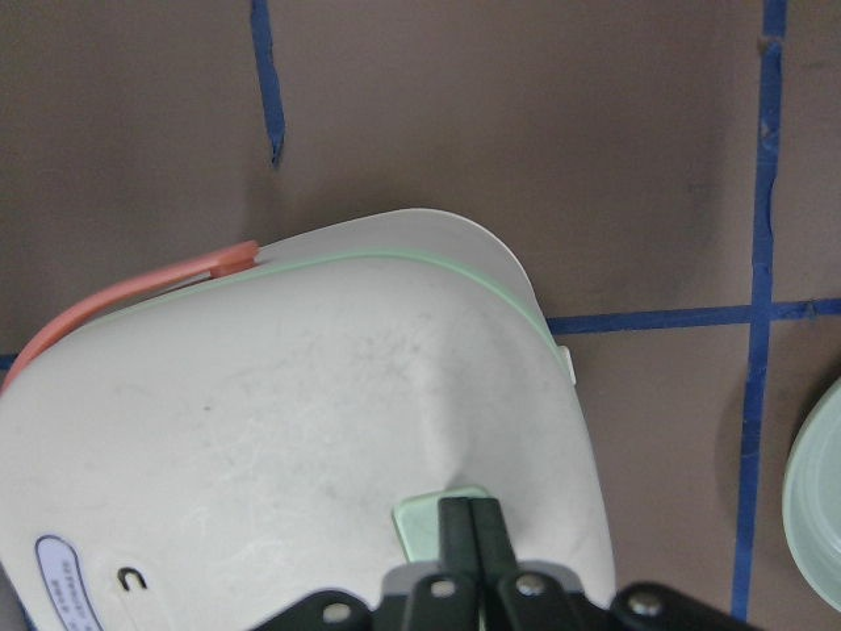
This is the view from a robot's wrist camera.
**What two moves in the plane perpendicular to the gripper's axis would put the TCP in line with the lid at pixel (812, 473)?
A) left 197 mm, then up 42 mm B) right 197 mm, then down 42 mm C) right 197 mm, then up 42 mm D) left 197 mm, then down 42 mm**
B

